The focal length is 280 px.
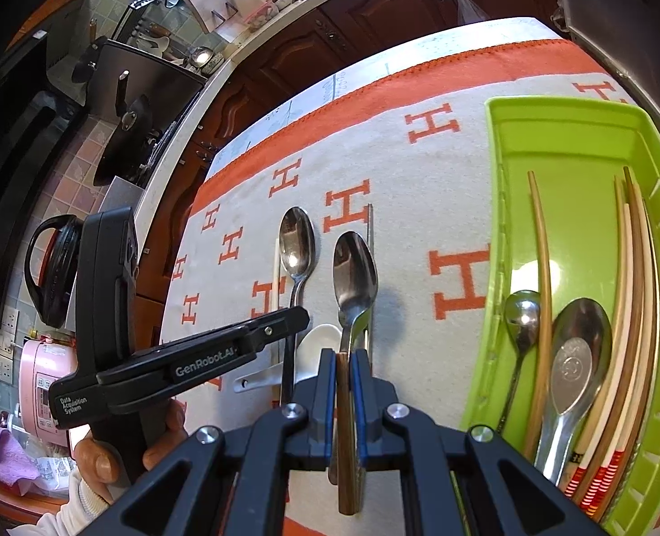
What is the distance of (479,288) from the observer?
142mm

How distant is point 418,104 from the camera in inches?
8.85

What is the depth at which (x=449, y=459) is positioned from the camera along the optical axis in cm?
5.8

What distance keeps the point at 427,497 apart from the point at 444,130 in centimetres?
23.9

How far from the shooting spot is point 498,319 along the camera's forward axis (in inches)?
4.15

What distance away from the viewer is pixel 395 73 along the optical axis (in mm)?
262

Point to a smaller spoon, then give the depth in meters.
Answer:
(354, 268), 0.138 meters

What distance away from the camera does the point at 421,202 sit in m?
0.187

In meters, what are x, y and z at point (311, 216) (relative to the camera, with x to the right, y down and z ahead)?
(-0.017, -0.048, 0.253)

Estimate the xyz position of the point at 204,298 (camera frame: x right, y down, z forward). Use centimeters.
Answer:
(-16.6, 3.8, 33.5)

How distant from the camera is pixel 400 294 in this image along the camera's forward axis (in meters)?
0.173

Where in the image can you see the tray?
(562, 110)

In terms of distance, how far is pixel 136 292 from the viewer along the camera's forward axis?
455mm

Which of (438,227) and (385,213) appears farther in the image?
(385,213)

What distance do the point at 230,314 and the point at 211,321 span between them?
4.4 cm

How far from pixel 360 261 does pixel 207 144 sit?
698 mm

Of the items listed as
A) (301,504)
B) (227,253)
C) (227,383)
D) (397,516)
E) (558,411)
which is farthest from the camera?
(227,253)

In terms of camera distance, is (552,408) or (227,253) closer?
(552,408)

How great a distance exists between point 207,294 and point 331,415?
301 millimetres
